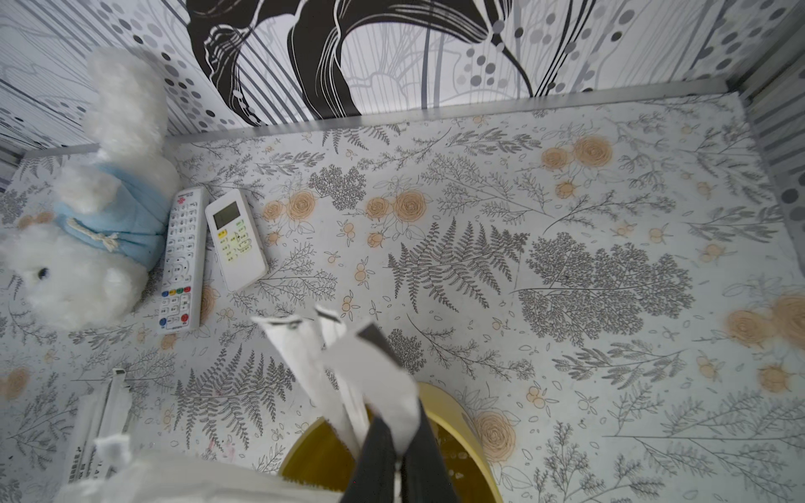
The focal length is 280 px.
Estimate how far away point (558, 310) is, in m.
0.278
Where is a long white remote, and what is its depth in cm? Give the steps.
Position in the image: (185, 245)
Edge pixels: (178, 330), (189, 188)
Apparent span = √((189 − 178)² + (330 − 188)²) = 142 px
True span ≈ 17.7 cm
Distance from the camera = focal length × true span / apparent span = 280 × 17.7 / 142 = 34.9 cm
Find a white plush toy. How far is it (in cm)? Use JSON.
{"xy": [85, 259], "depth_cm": 30.5}
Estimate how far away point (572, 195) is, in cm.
30.9
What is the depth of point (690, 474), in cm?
22.5
